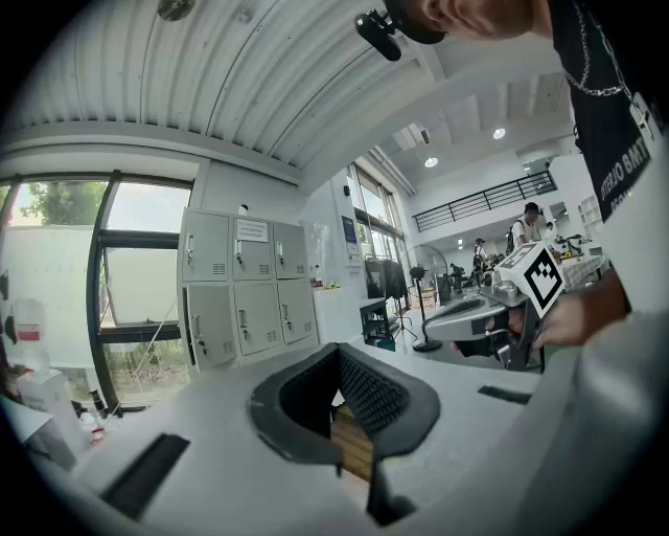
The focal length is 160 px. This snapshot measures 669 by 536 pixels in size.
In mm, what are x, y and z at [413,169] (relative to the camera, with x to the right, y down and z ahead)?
(3065, -3871, 5303)

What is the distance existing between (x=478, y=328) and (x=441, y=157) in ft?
23.847

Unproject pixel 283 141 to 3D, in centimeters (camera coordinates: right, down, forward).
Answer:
(-60.1, -144.1, 149.3)

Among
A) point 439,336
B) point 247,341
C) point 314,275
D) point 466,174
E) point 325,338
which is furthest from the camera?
point 466,174

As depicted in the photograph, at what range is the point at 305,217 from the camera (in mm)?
1995

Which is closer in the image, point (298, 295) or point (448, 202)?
point (298, 295)

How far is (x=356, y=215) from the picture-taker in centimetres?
342.5

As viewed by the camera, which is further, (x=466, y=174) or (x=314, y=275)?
(x=466, y=174)

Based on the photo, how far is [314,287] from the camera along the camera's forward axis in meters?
1.338

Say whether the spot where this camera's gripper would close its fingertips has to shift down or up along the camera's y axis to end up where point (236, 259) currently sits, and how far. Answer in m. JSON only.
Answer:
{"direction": "up", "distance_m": 0.102}

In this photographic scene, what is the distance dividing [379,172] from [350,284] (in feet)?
14.269

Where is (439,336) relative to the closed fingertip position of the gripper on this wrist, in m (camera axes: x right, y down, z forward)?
(0.121, 0.034, 0.057)

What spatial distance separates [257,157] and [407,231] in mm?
5353

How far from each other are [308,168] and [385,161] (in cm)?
399.8

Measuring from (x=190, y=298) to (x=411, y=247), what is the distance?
5975mm

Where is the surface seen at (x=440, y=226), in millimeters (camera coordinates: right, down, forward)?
(4153, -1595, 5507)

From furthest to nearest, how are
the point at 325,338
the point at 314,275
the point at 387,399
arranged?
the point at 314,275, the point at 325,338, the point at 387,399

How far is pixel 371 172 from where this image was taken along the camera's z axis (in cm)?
469.9

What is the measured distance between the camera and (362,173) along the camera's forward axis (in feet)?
14.758

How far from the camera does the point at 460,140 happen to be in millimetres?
3845

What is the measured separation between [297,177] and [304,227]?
927 millimetres

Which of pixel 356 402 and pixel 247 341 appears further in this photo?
pixel 247 341

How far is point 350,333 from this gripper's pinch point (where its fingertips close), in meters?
1.417

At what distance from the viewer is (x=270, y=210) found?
1635 millimetres

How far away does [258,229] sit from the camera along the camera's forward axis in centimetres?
104.9

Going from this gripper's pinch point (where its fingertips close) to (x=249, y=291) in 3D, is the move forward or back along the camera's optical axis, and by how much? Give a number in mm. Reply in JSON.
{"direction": "forward", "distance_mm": 809}

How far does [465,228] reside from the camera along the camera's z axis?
4831 mm
